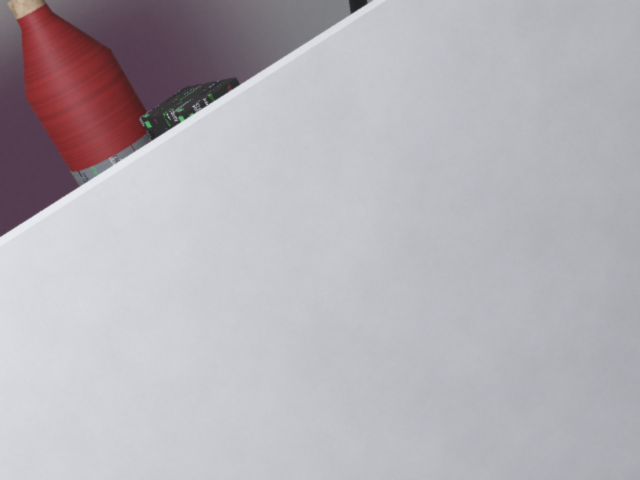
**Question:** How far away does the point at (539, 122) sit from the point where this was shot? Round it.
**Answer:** Approximately 80 cm

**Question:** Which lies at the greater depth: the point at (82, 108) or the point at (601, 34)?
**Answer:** The point at (82, 108)

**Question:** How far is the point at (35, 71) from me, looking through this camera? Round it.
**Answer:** Approximately 109 cm

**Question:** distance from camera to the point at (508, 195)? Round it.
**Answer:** Approximately 80 cm

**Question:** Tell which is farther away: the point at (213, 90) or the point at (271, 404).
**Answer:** The point at (213, 90)

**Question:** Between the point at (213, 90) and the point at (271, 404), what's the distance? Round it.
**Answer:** Approximately 39 cm

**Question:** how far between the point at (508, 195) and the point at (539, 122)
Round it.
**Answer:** Approximately 5 cm

